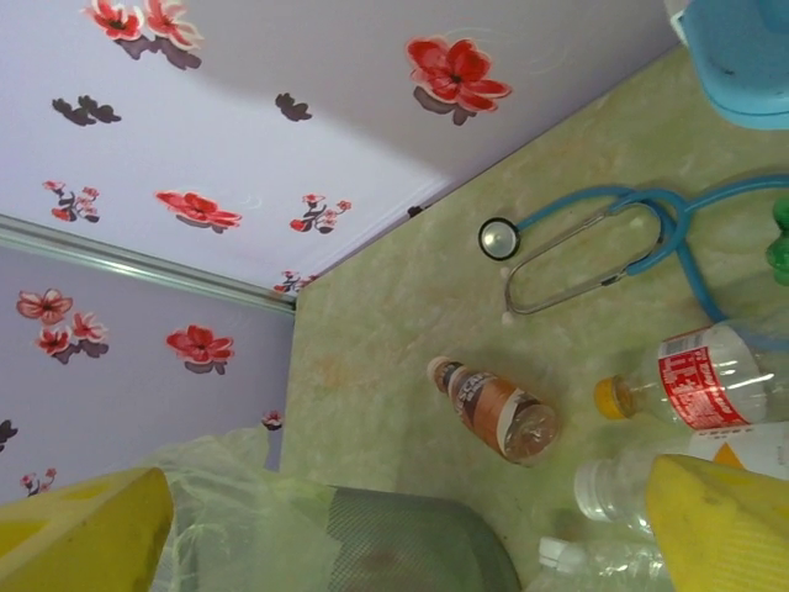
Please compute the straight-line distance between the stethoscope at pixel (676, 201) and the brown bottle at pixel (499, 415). 0.213 m.
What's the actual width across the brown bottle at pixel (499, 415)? 0.054 m.
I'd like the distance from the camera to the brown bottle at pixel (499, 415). 0.384 m.
